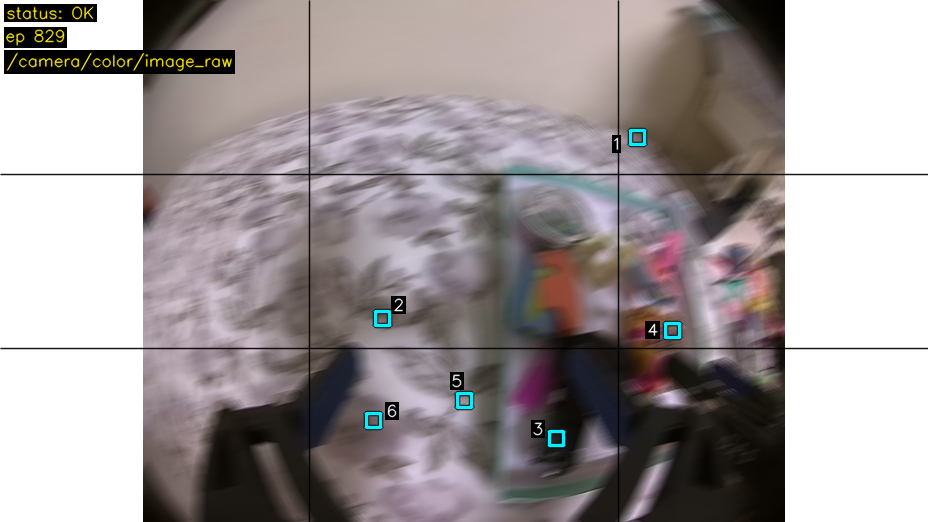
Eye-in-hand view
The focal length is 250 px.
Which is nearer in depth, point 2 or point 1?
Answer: point 2
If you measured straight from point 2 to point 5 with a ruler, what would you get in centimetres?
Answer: 8.9
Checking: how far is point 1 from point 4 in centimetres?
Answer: 47.3
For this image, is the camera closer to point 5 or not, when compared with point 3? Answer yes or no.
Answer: no
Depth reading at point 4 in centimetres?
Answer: 17.9
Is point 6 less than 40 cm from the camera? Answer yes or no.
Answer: yes
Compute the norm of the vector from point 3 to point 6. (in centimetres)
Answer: 13.0
